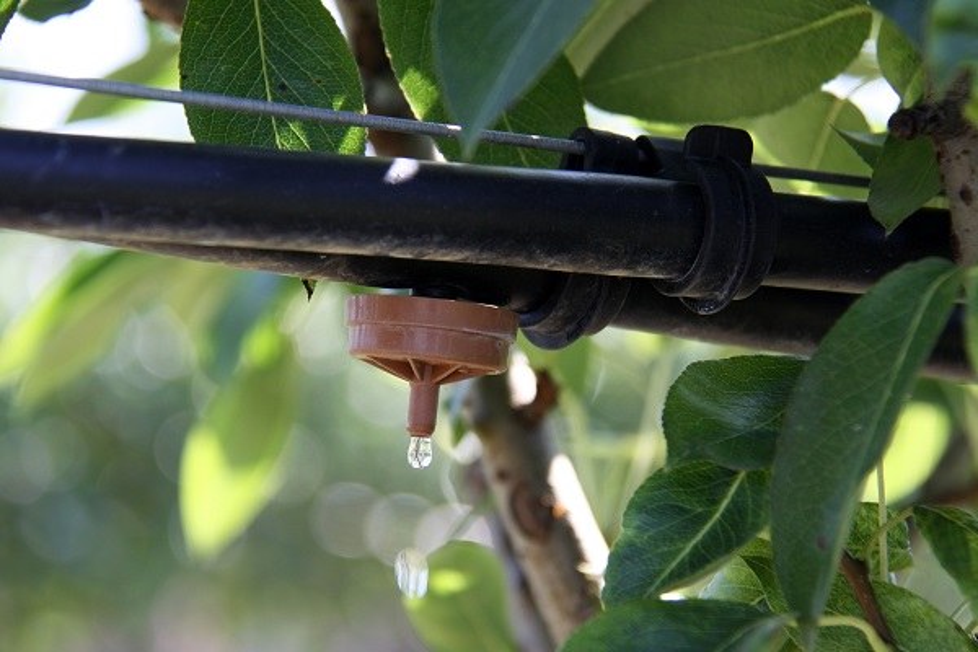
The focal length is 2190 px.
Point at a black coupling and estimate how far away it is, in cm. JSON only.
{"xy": [726, 222], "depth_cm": 43.6}
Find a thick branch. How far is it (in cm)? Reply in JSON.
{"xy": [540, 504], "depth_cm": 71.4}
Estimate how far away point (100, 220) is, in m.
0.386
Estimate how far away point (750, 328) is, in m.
0.510
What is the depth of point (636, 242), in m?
0.426
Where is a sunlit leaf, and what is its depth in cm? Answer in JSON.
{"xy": [850, 422], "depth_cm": 40.5}
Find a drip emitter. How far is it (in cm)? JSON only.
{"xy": [429, 349], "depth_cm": 45.4}
